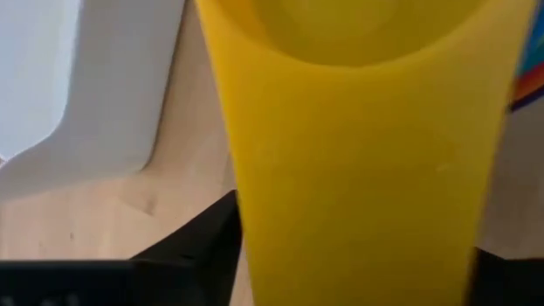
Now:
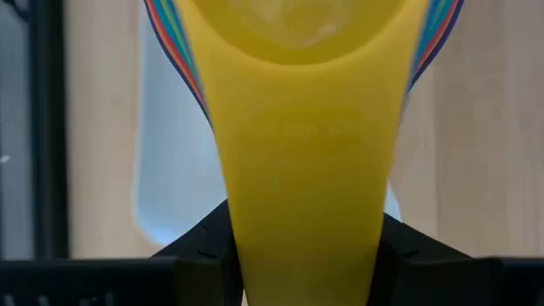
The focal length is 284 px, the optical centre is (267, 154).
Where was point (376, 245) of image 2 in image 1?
on the gripper
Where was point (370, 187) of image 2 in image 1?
moved
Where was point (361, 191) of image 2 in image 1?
moved
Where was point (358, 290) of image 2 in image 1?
on the gripper
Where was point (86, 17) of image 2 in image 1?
out of view
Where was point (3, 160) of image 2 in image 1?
out of view
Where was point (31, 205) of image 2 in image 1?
out of view
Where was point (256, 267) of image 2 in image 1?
moved
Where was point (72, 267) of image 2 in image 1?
on the gripper
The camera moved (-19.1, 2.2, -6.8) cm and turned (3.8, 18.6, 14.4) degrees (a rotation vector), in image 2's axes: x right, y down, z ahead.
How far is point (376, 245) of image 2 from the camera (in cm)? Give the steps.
Same point in image 1: it moves with the camera, so can't triangulate
Estimated depth ≈ 6.8 cm
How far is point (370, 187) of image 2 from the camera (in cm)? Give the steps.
Same point in image 1: it moved, so can't triangulate
Estimated depth ≈ 6.1 cm
